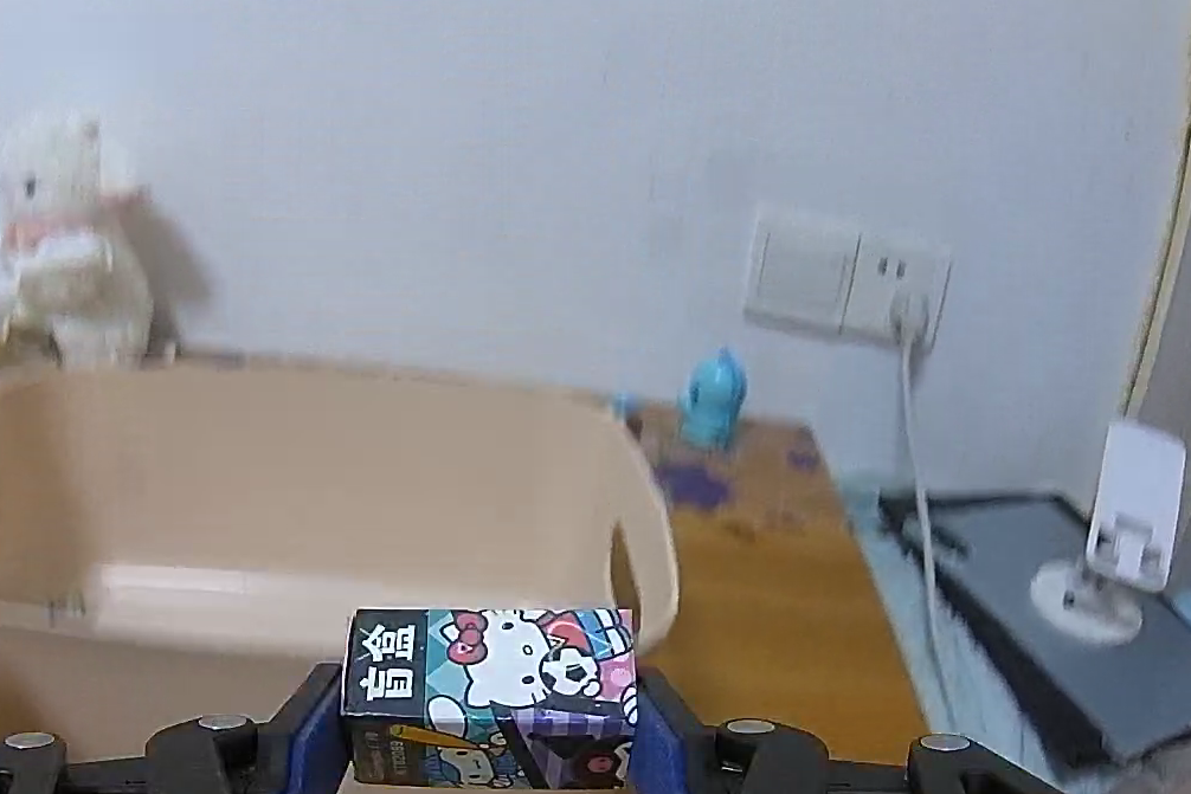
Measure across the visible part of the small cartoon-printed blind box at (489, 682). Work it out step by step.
Physical size ≈ 2.9 cm
Edges: (489, 609), (490, 789)
Size in pixels = √((490 - 489)² + (789 - 609)²) = 180 px
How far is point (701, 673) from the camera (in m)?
0.424
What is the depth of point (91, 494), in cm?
42.8
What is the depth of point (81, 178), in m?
0.630
